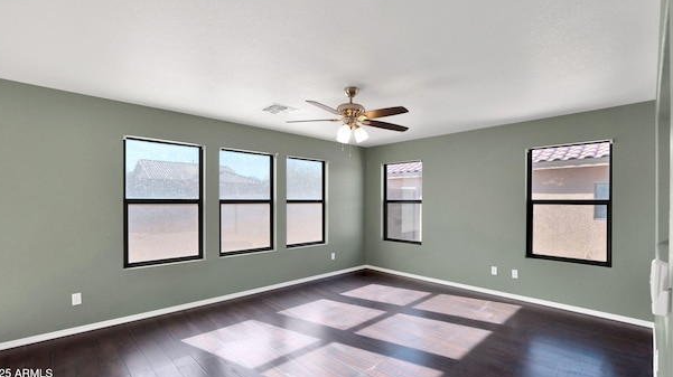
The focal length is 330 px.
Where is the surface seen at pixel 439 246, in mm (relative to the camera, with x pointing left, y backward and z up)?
(-1742, -5455, -982)

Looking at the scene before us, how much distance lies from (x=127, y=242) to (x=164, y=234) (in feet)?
1.32

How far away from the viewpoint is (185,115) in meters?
4.28

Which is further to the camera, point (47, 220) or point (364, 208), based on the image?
point (364, 208)

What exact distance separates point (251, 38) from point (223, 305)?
3437mm

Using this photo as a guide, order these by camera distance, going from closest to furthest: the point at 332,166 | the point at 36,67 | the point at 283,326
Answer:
the point at 36,67 < the point at 283,326 < the point at 332,166

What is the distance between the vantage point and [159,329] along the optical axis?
359cm

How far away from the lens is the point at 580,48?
2.38 metres

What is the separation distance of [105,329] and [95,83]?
2582 mm

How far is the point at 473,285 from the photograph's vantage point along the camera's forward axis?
5006 millimetres

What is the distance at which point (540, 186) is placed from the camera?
4464 mm

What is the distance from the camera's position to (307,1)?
1.90 metres

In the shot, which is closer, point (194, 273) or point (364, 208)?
point (194, 273)

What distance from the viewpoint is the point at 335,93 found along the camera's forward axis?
134 inches

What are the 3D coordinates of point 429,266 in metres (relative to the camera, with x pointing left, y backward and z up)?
(-1.61, -5.59, -1.35)

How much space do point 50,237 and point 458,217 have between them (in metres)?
5.22

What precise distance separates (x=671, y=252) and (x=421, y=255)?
5.05 metres

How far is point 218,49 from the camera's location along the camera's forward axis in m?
2.50

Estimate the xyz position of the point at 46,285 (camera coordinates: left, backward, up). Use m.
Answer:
(2.90, -3.32, -0.98)

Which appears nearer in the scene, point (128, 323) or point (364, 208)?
point (128, 323)

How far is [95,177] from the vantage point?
363 cm

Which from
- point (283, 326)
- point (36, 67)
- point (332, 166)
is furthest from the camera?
point (332, 166)

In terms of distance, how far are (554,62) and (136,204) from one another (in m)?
4.51
